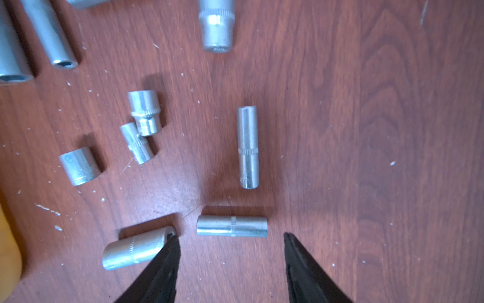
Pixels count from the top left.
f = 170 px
Input: If I wanted my jaws lined up with the fatter socket at column 130, row 251, how far would I slide sideways? Tell me briefly.
Output: Probably 2.7 in to the left.
Input: How far is the knurled socket at column 231, row 225 from the end of the gripper fingers? Tell me briefly.
Output: Distance is 0.6 in.
Input: Vertical misalignment, gripper frame, to the fatter socket at column 130, row 251: how much and which way? Tell me briefly.
Output: Looks like 0.7 in down.
Input: how much further forward from fingertips to the fatter socket at column 130, row 251
Tell me briefly.
Output: 0.3 in in the pointing direction.
